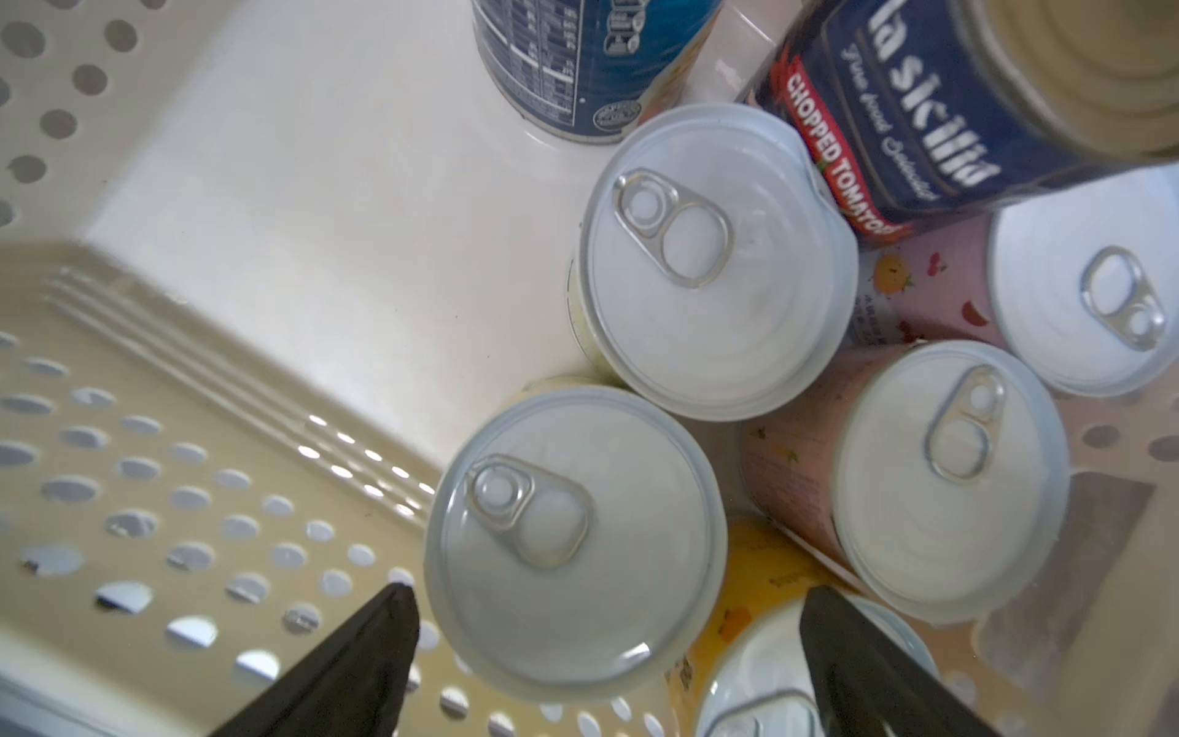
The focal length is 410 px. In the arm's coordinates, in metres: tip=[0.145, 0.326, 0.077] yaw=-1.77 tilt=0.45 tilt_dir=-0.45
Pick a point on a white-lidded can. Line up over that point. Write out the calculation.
White-lidded can: pixel (714, 272)
Where the gripper would land: (600, 600)
Offset right in the picture ≈ 0.030 m
Offset up in the picture ≈ 0.074 m
Picture right, in the arm's axes = (cos(yaw), sin(yaw)) = (cos(-1.77), sin(-1.77)) = (-0.198, -0.980)
Picture up, in the arm's axes = (-sin(yaw), cos(yaw)) = (0.980, -0.198)
Move = offset right · picture right + offset up · picture up = 0.030 · (-0.198, -0.980) + 0.074 · (0.980, -0.198) = (0.067, -0.044) m
Target = tip + move = (0.145, 0.326) + (0.067, -0.044) = (0.212, 0.282) m
Distance to move = √(0.067² + (-0.044)²) = 0.080 m
Lined up already (within 0.02 m)? 0.080 ≥ 0.02, so no
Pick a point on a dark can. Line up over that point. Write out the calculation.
Dark can: pixel (587, 62)
Where the gripper would land: (600, 600)
Offset right in the picture ≈ -0.002 m
Offset up in the picture ≈ 0.131 m
Picture right, in the arm's axes = (cos(yaw), sin(yaw)) = (cos(-1.77), sin(-1.77)) = (-0.198, -0.980)
Picture up, in the arm's axes = (-sin(yaw), cos(yaw)) = (0.980, -0.198)
Move = offset right · picture right + offset up · picture up = -0.002 · (-0.198, -0.980) + 0.131 · (0.980, -0.198) = (0.129, -0.024) m
Target = tip + move = (0.145, 0.326) + (0.129, -0.024) = (0.274, 0.302) m
Distance to move = √(0.129² + (-0.024)²) = 0.131 m
Lined up already (within 0.02 m)? 0.131 ≥ 0.02, so no
